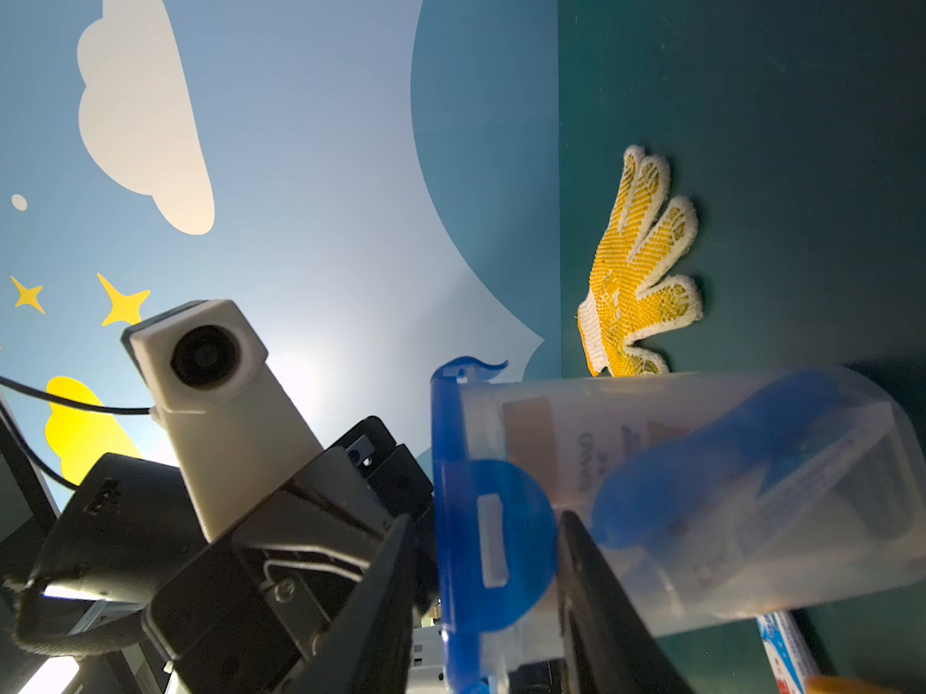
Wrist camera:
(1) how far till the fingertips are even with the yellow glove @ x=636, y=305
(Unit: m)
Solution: 0.213 meters
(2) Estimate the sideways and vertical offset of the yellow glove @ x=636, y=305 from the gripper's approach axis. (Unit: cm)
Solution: 11.9 centimeters to the right and 4.2 centimeters down
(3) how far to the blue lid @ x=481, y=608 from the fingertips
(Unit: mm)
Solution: 12 millimeters
